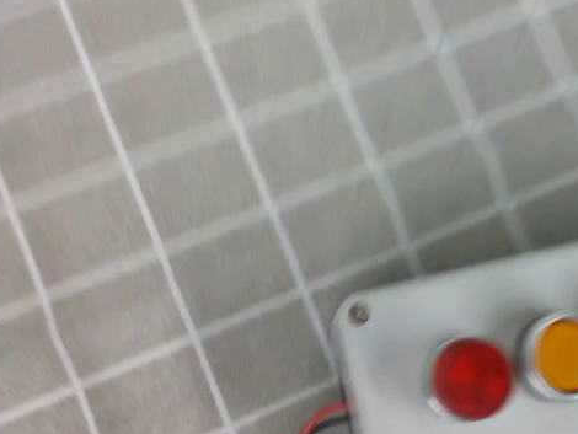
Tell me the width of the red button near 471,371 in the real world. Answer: ~24 millimeters
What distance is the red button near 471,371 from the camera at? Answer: ~225 millimeters
